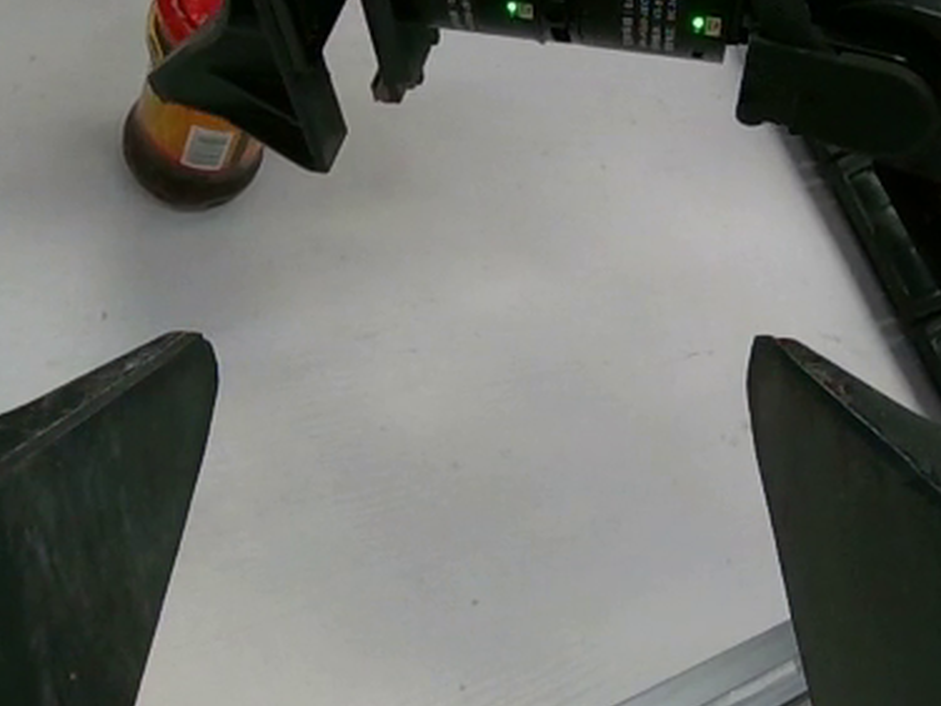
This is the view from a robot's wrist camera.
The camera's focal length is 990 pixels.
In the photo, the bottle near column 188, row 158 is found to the left of the gripper.
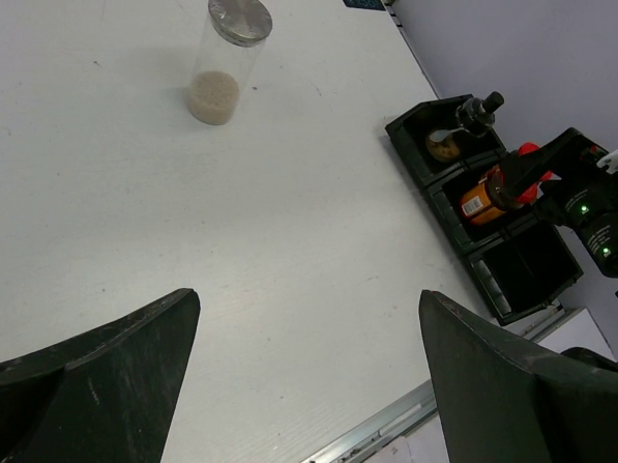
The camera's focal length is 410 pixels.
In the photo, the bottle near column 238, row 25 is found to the left of the gripper.
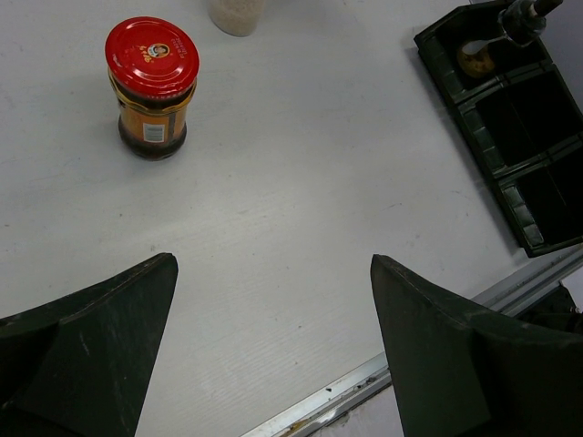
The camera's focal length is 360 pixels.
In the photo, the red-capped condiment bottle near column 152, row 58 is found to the left of the gripper.
